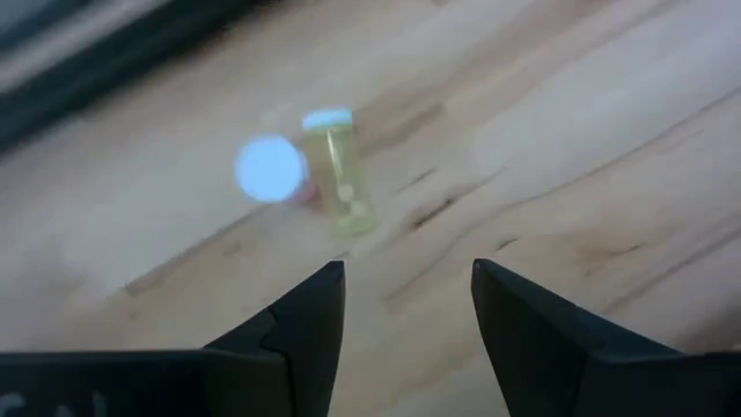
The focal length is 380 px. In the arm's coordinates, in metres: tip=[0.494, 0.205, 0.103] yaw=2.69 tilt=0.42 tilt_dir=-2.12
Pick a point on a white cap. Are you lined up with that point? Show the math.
White cap: pixel (271, 166)
Going straight down, the gripper lands at: (385, 258)
Gap right in the image ~ -0.049 m
Gap up in the image ~ 0.040 m
Image right, in the arm's axes = (cos(yaw), sin(yaw)) = (cos(2.69), sin(2.69)) = (-0.900, 0.436)
Image up, in the arm's axes = (-sin(yaw), cos(yaw)) = (-0.436, -0.900)
Move = gap right * image right + gap up * image up = -0.049 * (-0.900, 0.436) + 0.040 * (-0.436, -0.900) = (0.027, -0.057) m
Goal = tip + move = (0.494, 0.205) + (0.027, -0.057) = (0.521, 0.148) m
Length of the move = sqrt(0.027**2 + (-0.057)**2) = 0.063 m
Lined up (within 0.02 m)? 0.063 >= 0.02, so no
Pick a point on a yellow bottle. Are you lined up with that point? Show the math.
Yellow bottle: pixel (330, 146)
Going straight down, the gripper lands at: (385, 258)
Gap right in the image ~ -0.031 m
Gap up in the image ~ 0.062 m
Image right, in the arm's axes = (cos(yaw), sin(yaw)) = (cos(2.69), sin(2.69)) = (-0.900, 0.436)
Image up, in the arm's axes = (-sin(yaw), cos(yaw)) = (-0.436, -0.900)
Move = gap right * image right + gap up * image up = -0.031 * (-0.900, 0.436) + 0.062 * (-0.436, -0.900) = (0.001, -0.069) m
Goal = tip + move = (0.494, 0.205) + (0.001, -0.069) = (0.495, 0.136) m
Length of the move = sqrt(0.001**2 + (-0.069)**2) = 0.069 m
Lined up (within 0.02 m)? 0.069 >= 0.02, so no
